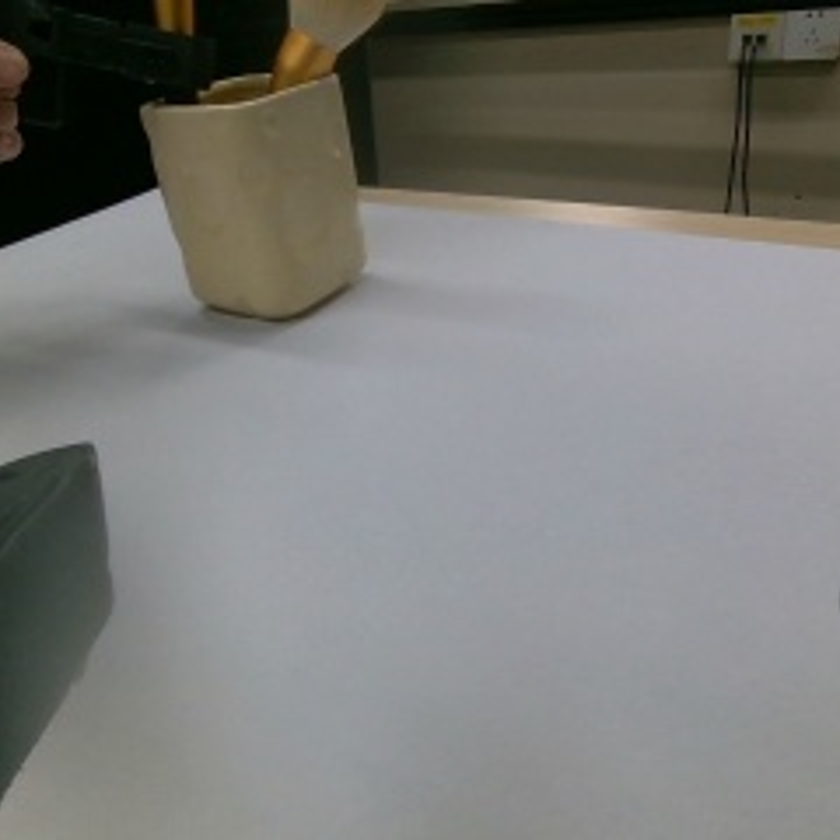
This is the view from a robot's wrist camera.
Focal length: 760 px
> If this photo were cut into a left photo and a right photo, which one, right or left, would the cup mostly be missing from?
right
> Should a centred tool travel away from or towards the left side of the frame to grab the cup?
towards
